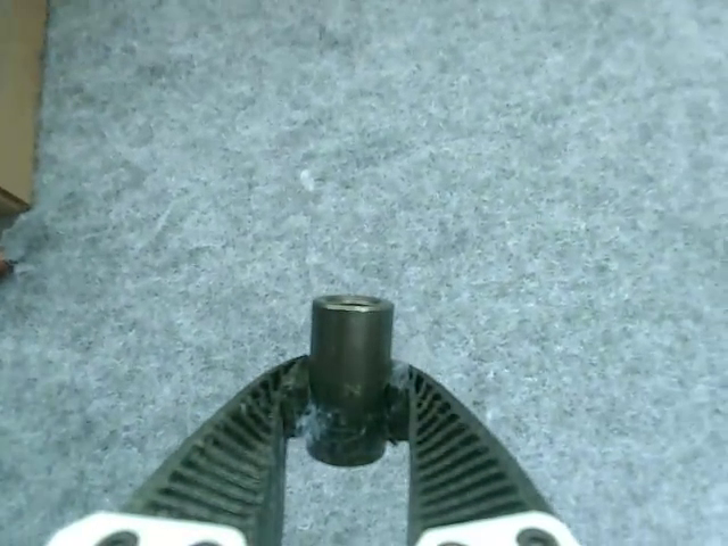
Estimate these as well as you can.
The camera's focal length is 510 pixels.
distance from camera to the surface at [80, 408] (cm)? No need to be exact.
17 cm
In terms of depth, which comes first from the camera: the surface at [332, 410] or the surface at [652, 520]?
The surface at [332, 410]
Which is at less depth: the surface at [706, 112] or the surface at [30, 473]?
The surface at [30, 473]
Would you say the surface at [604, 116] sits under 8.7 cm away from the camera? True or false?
False
